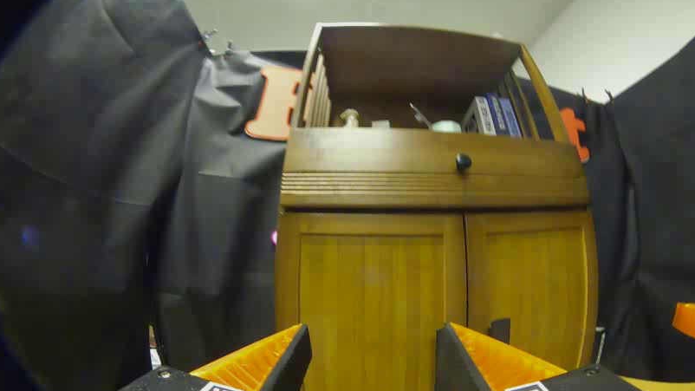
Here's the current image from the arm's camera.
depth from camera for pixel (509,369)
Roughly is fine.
8 cm
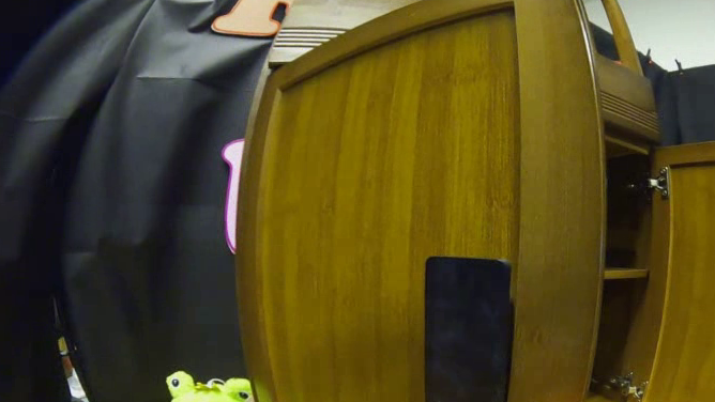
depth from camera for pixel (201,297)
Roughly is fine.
53 cm
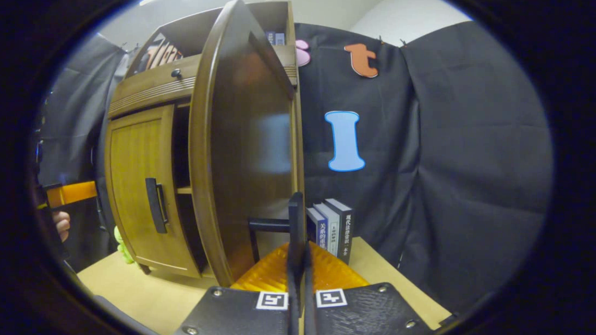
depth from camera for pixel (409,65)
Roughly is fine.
76 cm
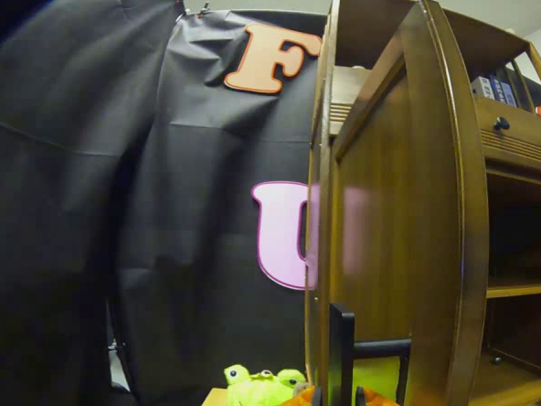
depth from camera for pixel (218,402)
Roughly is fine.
44 cm
